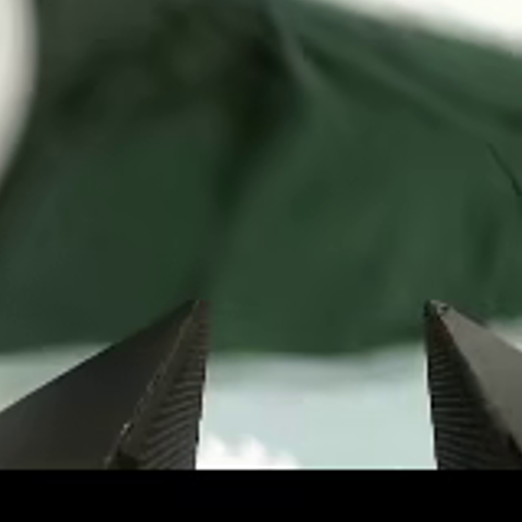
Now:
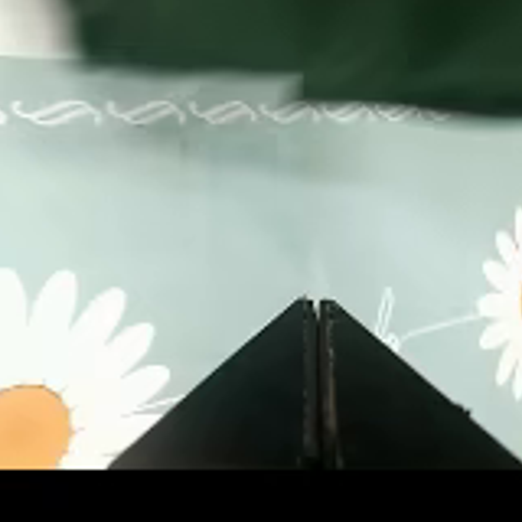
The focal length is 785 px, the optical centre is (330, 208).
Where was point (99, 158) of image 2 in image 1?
[304, 371]
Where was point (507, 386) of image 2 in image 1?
out of view
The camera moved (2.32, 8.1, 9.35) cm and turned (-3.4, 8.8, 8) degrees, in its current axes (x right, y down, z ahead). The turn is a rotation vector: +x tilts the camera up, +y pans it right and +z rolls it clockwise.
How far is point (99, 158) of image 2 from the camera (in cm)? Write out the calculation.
Match in image 1: (304, 371)
Lens distortion: small
Without the rotation = (304, 371) rotated by (3.4, -8.8, -8) degrees = (203, 336)
Parallax in y = 336 - 158 = 178 px
Pixels from centre = 336 - 208 = 128 px
Depth = (focal length * move down - pixels from centre * move ahead) / parallax = (785 * 8.1 - 128 * 9.35) / 178 = (6358.5 - 1196.8) / 178 = 5161.7 / 178 = 29.0 cm
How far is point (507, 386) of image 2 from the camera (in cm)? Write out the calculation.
Match in image 1: out of view, so can't triangulate
Depth ≈ 45.3 cm
